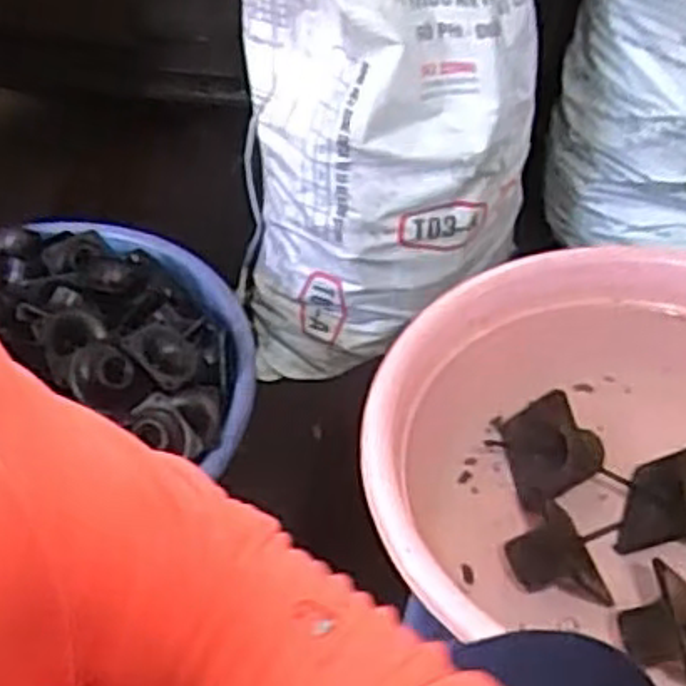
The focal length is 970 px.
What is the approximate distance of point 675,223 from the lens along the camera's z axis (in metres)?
1.505

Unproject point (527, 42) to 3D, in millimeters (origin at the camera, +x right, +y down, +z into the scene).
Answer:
(254, -416, 1384)

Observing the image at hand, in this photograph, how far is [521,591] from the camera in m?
0.772

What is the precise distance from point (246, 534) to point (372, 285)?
110.1 centimetres

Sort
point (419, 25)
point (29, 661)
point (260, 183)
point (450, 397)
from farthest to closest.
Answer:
point (260, 183) > point (419, 25) > point (450, 397) > point (29, 661)

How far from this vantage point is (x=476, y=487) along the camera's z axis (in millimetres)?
841

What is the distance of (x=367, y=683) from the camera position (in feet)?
0.907

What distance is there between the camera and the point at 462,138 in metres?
1.299

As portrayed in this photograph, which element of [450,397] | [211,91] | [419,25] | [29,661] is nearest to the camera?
[29,661]

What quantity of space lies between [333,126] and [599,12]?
0.437 metres

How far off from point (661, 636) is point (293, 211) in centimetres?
83.6

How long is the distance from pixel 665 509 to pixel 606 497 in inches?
1.82

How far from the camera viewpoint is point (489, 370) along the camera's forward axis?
88.4 centimetres

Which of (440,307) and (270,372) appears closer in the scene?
(440,307)

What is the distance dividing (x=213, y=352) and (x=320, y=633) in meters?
1.000

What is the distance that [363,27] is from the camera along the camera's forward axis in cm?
128.4

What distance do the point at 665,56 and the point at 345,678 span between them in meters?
1.264

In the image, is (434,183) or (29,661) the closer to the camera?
(29,661)

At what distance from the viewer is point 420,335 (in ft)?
2.766

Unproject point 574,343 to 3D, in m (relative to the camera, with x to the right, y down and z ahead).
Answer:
(0.211, 0.001, 0.910)

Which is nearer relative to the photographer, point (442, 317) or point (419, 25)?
point (442, 317)

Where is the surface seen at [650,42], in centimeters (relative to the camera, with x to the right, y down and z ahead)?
(41.5, -40.8, 137.2)

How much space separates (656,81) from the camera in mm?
1398
